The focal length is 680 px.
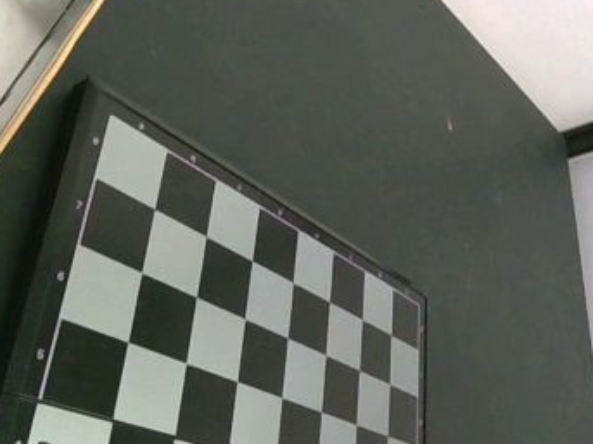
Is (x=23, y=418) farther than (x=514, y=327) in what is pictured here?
No

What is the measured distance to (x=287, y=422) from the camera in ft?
1.09

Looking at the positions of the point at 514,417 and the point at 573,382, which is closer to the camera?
the point at 514,417

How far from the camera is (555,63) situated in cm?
79.8

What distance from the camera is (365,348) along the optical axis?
0.40m

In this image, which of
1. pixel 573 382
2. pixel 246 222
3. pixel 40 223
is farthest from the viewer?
pixel 573 382

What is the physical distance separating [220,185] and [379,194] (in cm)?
17.7

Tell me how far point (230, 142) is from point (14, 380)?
0.613 feet

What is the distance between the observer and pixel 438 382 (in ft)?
1.59

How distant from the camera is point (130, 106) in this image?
12.21 inches

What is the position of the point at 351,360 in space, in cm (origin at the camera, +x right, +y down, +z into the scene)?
(3.2, 8.0, 38.7)

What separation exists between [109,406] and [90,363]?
0.061 ft

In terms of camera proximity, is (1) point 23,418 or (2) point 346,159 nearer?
(1) point 23,418

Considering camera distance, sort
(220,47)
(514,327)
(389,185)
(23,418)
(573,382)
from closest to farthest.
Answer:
(23,418) < (220,47) < (389,185) < (514,327) < (573,382)

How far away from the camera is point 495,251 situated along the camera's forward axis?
24.38 inches

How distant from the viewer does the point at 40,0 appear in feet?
1.00

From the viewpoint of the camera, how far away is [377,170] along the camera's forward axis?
0.50 m

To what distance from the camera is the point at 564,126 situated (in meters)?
0.91

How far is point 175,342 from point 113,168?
0.264 feet

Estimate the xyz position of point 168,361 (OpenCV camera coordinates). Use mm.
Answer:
(-55, 60, 289)

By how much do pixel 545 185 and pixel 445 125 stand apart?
0.749 feet

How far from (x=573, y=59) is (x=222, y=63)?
0.55 meters

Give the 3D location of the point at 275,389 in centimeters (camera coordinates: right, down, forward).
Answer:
(-1.0, 8.3, 33.4)
